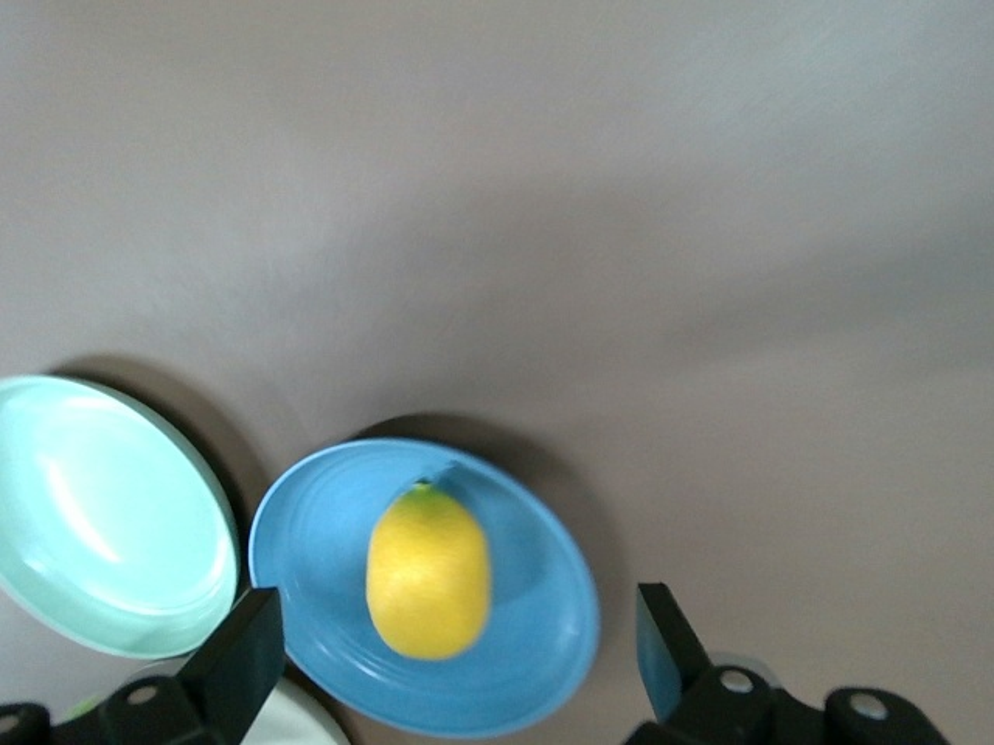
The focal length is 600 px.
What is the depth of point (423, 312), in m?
0.302
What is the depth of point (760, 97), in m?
0.237
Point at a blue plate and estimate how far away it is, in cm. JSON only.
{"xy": [538, 658], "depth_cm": 34.0}
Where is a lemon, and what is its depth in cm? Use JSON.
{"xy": [427, 571], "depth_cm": 28.6}
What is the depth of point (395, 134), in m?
0.274
